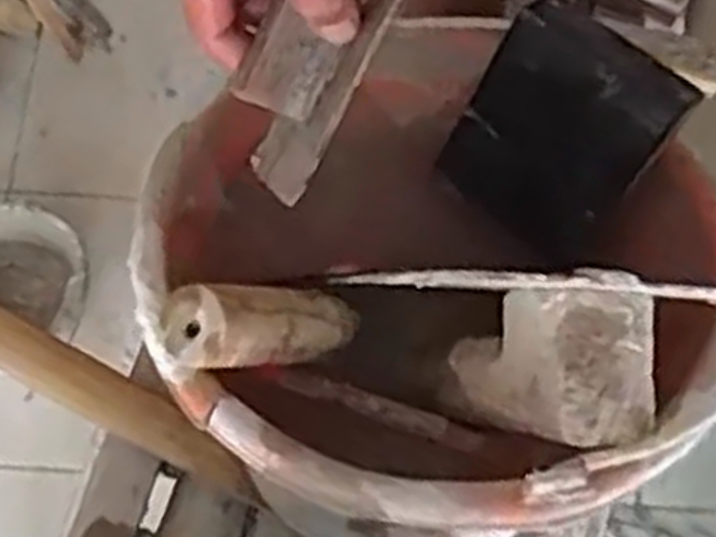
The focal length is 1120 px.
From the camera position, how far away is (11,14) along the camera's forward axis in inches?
79.56

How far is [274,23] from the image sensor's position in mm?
456

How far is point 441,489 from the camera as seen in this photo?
18.24 inches

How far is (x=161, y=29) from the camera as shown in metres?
2.066

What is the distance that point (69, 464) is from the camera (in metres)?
1.876

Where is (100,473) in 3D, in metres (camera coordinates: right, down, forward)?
(-0.156, 0.120, 0.674)

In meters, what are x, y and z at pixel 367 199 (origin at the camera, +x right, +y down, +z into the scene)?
(0.003, -0.040, 0.638)

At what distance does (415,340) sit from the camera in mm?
587

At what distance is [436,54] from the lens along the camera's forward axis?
61.4cm

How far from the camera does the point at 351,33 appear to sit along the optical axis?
45.4cm

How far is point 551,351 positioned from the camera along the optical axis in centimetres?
47.1
